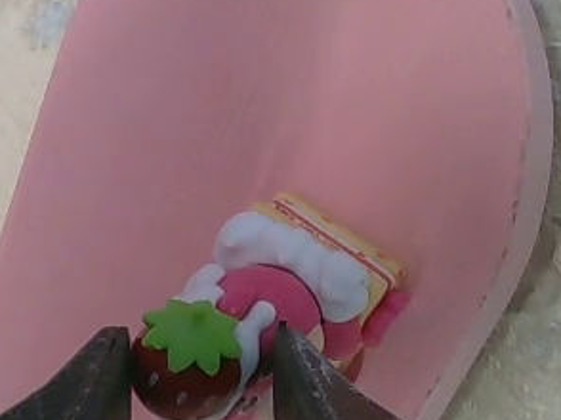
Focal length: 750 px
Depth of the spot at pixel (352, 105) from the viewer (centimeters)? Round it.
20
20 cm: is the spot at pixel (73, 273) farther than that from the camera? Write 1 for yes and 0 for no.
1
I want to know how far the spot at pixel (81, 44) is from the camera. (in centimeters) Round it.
27
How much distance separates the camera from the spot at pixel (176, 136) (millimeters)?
235
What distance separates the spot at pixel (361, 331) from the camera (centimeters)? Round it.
18
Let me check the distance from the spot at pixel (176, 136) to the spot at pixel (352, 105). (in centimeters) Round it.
6
